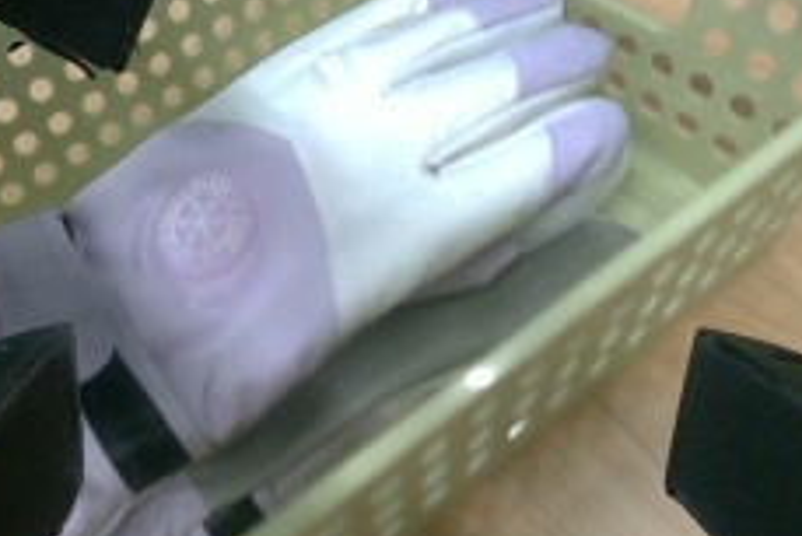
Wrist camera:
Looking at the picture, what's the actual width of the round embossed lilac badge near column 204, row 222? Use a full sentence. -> To fit around the round embossed lilac badge near column 204, row 222, the fingers should spread 2.6 cm.
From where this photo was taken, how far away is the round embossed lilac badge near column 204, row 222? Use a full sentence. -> In camera coordinates, the round embossed lilac badge near column 204, row 222 has a depth of 20.5 cm.
